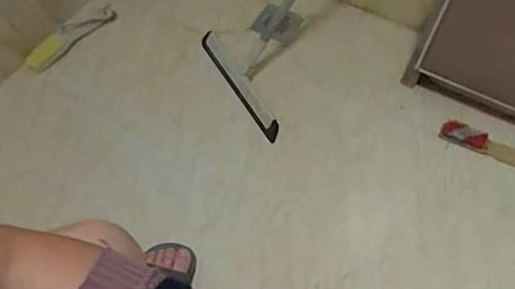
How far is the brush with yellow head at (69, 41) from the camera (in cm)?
116.8
